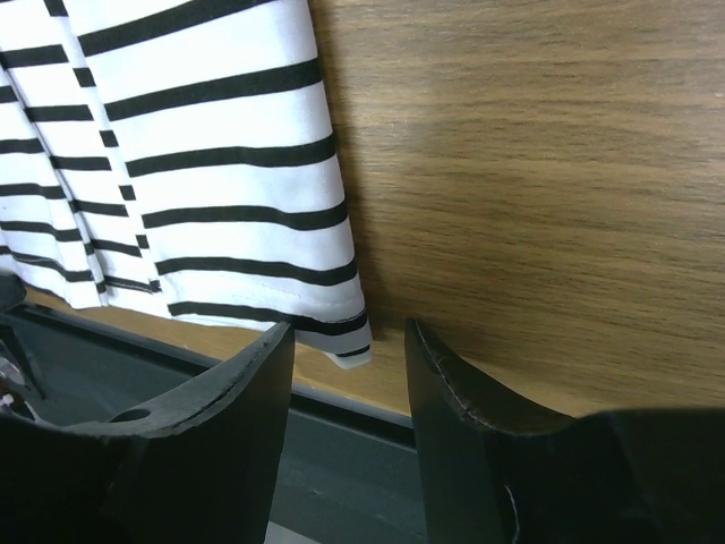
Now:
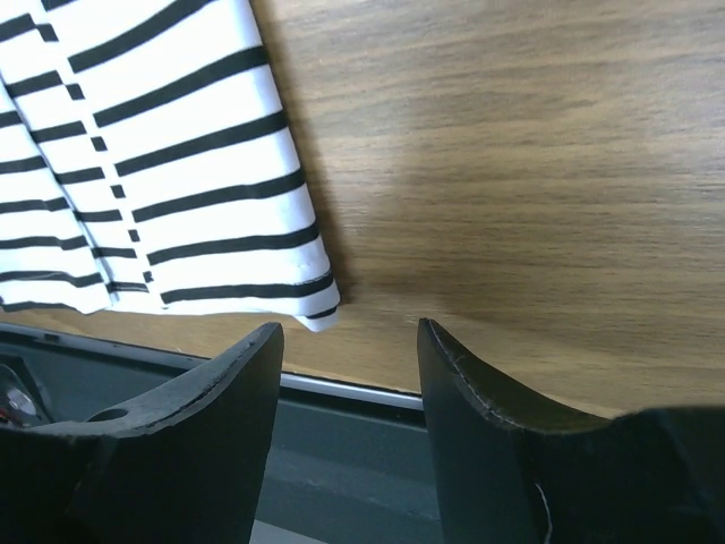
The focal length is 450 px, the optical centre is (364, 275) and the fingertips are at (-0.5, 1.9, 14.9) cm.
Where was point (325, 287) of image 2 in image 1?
[359, 327]
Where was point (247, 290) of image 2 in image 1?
[269, 315]
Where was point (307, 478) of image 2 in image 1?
[311, 486]
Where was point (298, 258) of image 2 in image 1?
[332, 295]
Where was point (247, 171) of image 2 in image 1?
[281, 193]
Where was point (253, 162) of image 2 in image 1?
[288, 185]
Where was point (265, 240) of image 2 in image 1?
[295, 270]
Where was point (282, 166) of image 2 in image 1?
[323, 196]
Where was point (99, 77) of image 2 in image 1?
[114, 65]
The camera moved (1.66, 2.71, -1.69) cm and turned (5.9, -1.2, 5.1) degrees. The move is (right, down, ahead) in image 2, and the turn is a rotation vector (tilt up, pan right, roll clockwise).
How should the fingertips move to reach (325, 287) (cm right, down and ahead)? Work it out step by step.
In image 1: (359, 327)
Lens distortion: small
Corrected for the turn = (359, 327) rotated by (-5.9, 1.2, -5.1) degrees = (375, 374)
Shift in y = 374 - 287 = 87 px
Pixels from centre = 374 - 275 = 99 px
Depth = (focal length * move down - pixels from centre * move ahead) / shift = (450 * 2.71 - 99 * (-1.69)) / 87 = (1219.5 - (-167.31)) / 87 = 1386.81 / 87 = 15.9 cm
Right of the camera = (x - centre x) * depth / focal length = (325 - 364) * 15.9 / 450 = -1.4 cm
Down from the camera = (y - centre y) * depth / focal length = (287 - 275) * 15.9 / 450 = 0.4 cm
Offset = (right, down, depth) - fingertips = (-1.4, 0.4, 15.9) - (-0.5, 1.9, 14.9) = (-0.9, -1.5, 1.0) cm
Is that point where the fingertips would close? no
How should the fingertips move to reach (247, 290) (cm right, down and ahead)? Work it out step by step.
In image 1: (269, 315)
Lens distortion: small
Corrected for the turn = (269, 315) rotated by (-5.9, 1.2, -5.1) degrees = (283, 370)
Shift in y = 370 - 290 = 80 px
Pixels from centre = 370 - 275 = 95 px
Depth = (focal length * move down - pixels from centre * move ahead) / shift = (450 * 2.71 - 95 * (-1.69)) / 80 = (1219.5 - (-160.55)) / 80 = 1380.05 / 80 = 17.3 cm
Right of the camera = (x - centre x) * depth / focal length = (247 - 364) * 17.3 / 450 = -4.5 cm
Down from the camera = (y - centre y) * depth / focal length = (290 - 275) * 17.3 / 450 = 0.6 cm
Offset = (right, down, depth) - fingertips = (-4.5, 0.6, 17.3) - (-0.5, 1.9, 14.9) = (-4.0, -1.3, 2.4) cm
Is that point where the fingertips would close? no
